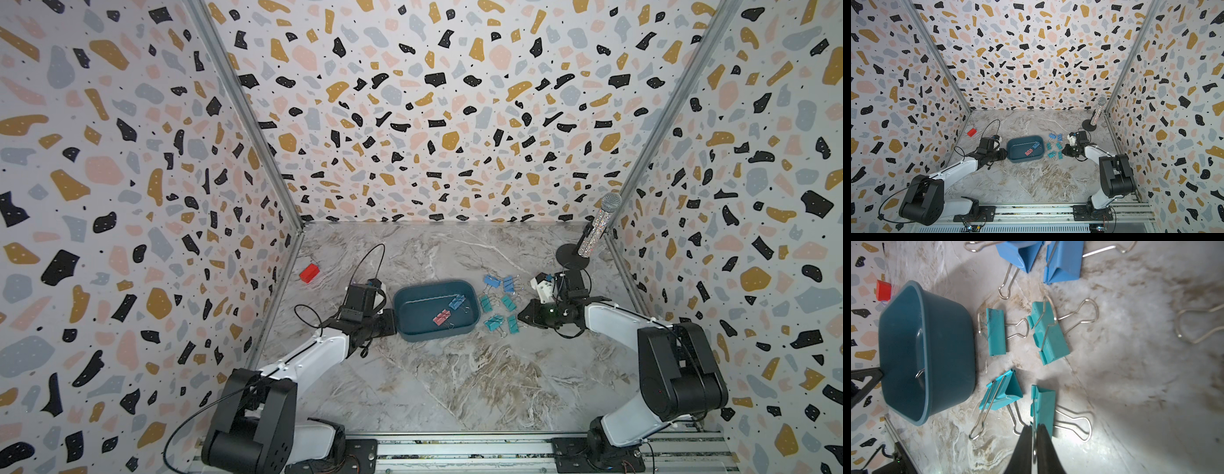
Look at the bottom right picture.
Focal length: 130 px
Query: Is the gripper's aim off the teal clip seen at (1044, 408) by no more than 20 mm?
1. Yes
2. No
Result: 1
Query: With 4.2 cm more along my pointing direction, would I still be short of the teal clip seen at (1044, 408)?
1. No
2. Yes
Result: 1
